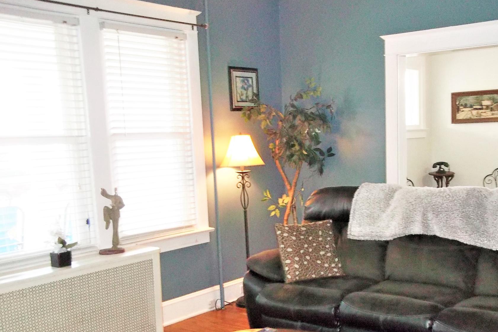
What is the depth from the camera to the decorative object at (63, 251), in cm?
347.8
